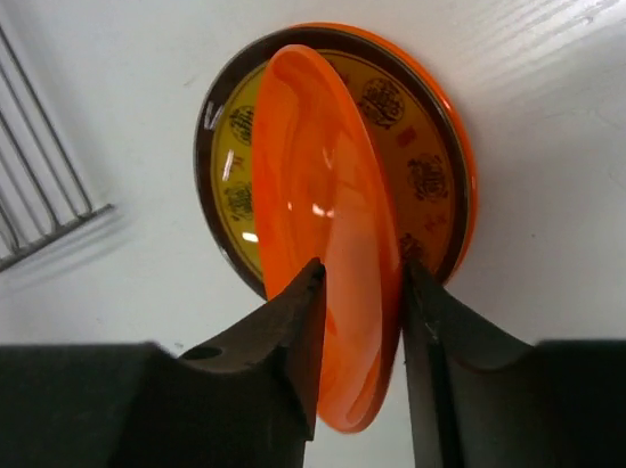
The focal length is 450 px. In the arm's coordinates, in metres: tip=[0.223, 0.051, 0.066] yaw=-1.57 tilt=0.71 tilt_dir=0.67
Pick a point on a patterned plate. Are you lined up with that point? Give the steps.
Patterned plate: at (428, 166)
Spot straight below the gripper: (427, 212)
Error right in the picture ≈ 0.000 m
Error up in the picture ≈ 0.020 m
Picture right, in the arm's axes = (cos(yaw), sin(yaw)) = (cos(-1.57), sin(-1.57)) = (0.001, -1.000)
Picture up, in the arm's axes = (-sin(yaw), cos(yaw)) = (1.000, 0.001)
Move = error right × picture right + error up × picture up = 0.000 × (0.001, -1.000) + 0.020 × (1.000, 0.001) = (0.020, 0.000) m
Goal = tip + move = (0.223, 0.051) + (0.020, 0.000) = (0.243, 0.051) m
Distance to move = √(0.020² + 0.000²) = 0.02000 m
Lined up (within 0.02 m)? 0.02000 ≥ 0.02, so no
